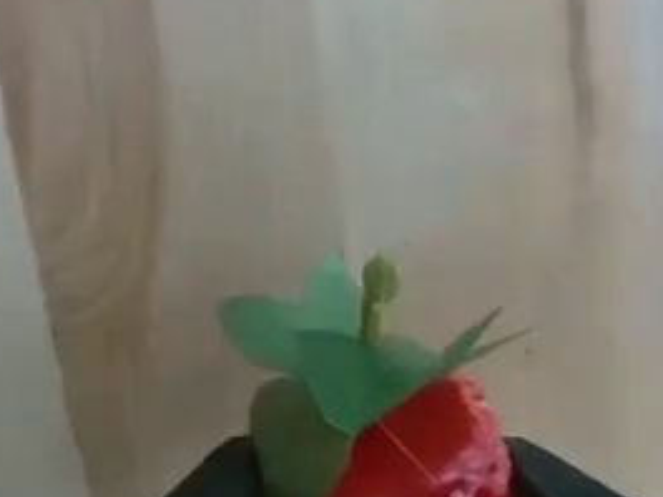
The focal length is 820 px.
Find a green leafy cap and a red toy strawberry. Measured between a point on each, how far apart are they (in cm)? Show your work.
Green leafy cap: at (350, 365), depth ≈ 9.6 cm
Red toy strawberry: at (377, 435), depth ≈ 9.2 cm
Difference across the image ≈ 0.8 cm
Depth difference = 9.6 - 9.2 = 0.4 cm
Straight-line distance = √(difference across the image² + depth difference²) = √(0.8² + 0.4²) = 0.9 cm
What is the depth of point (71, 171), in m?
0.11
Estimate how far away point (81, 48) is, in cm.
10.9
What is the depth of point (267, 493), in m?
0.10
